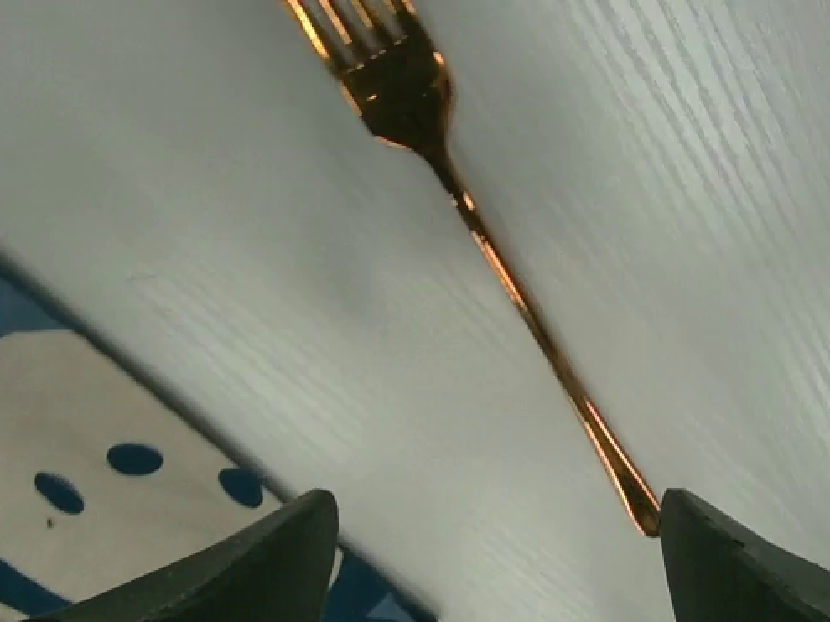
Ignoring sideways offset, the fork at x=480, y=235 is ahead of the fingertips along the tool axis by 2.5 in.
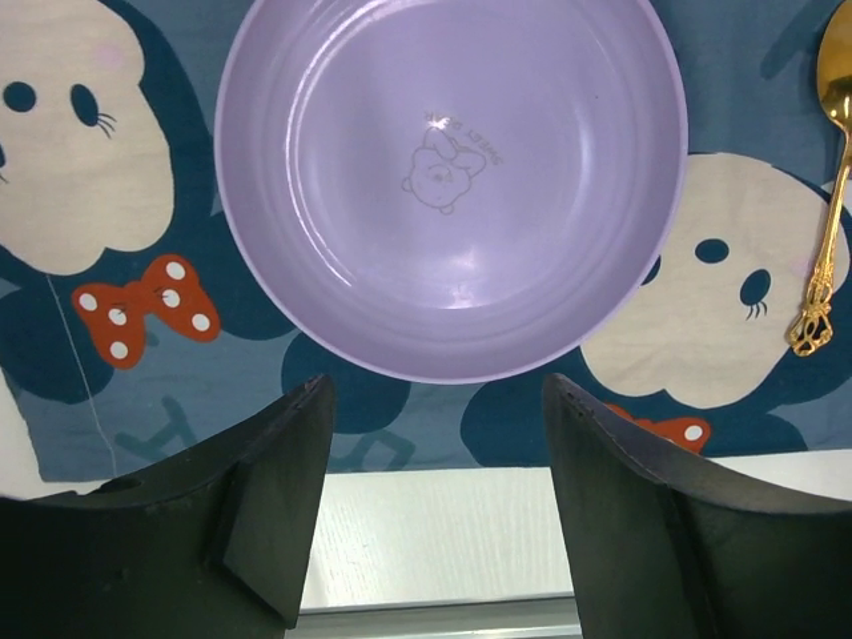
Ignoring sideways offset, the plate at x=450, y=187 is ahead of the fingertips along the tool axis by 4.9 in.
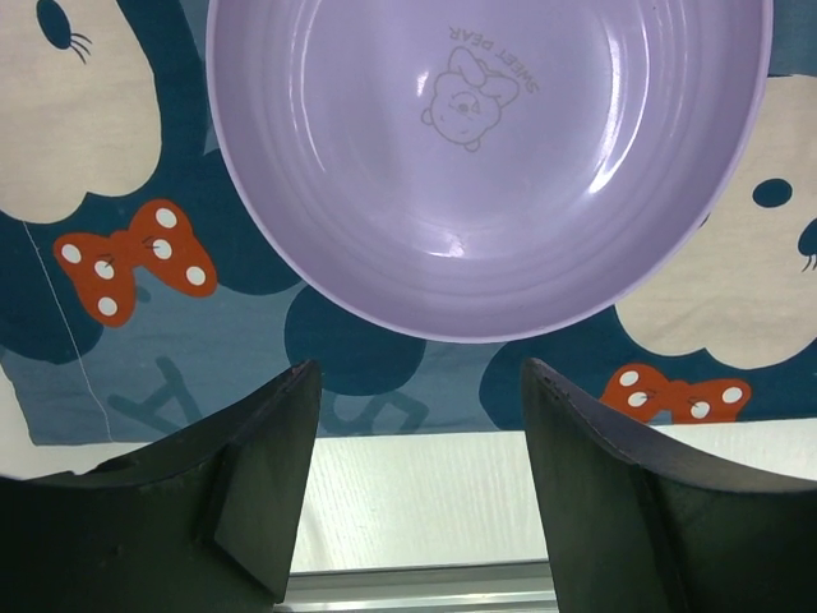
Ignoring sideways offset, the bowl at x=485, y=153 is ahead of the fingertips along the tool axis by 4.1 in.
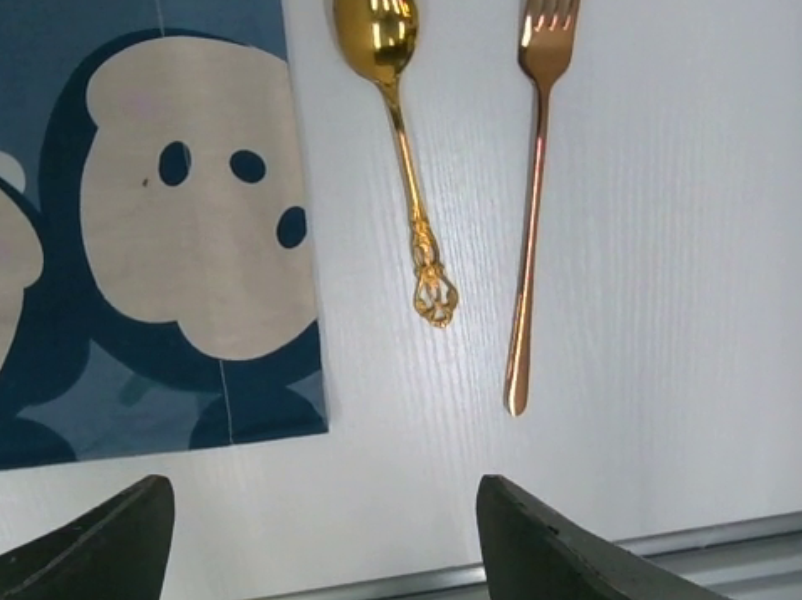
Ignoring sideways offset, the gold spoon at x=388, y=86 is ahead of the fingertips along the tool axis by 7.9 in.
